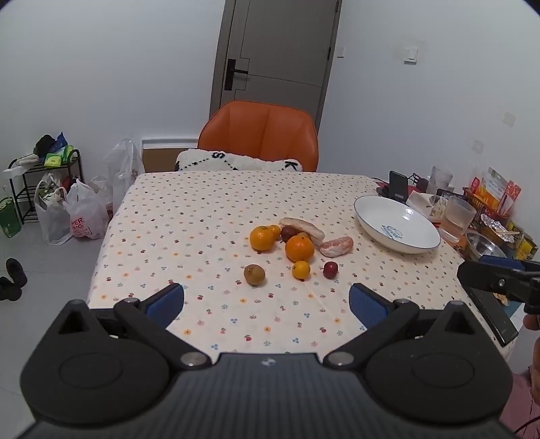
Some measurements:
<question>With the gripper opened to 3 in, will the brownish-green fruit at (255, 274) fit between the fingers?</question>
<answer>yes</answer>
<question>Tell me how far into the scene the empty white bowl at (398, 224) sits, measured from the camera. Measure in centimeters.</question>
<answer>around 52.0 cm</answer>
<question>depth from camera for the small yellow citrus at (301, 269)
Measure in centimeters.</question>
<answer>around 33.6 cm</answer>
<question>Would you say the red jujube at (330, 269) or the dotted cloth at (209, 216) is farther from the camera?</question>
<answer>the dotted cloth</answer>
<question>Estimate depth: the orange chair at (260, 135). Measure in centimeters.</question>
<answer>around 97.3 cm</answer>
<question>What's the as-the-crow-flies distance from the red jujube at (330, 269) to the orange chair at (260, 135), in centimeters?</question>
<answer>around 76.9 cm</answer>
